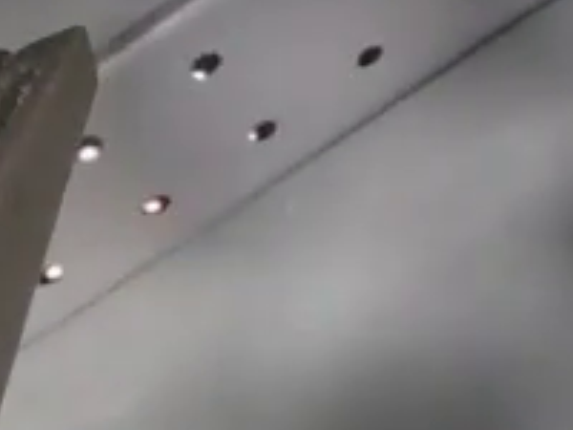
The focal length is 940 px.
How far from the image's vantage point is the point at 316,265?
17.8 centimetres

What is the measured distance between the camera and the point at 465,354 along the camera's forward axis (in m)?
0.16

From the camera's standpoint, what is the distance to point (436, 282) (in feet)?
0.55

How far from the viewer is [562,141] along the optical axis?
0.17m

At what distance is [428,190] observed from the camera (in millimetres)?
176

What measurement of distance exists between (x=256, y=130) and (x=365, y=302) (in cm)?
3.8

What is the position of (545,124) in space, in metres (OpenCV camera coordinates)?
(0.049, -0.017, 0.173)

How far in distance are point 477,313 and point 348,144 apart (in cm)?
4.4

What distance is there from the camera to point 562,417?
5.97 inches

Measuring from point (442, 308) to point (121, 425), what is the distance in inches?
2.45

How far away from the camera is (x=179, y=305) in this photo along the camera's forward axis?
0.18 meters

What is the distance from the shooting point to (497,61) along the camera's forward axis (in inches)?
7.19

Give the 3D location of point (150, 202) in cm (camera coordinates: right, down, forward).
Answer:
(-2.5, -0.3, 18.0)

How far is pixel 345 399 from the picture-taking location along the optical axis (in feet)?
0.54

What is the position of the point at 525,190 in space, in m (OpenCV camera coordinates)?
(0.044, -0.005, 0.170)
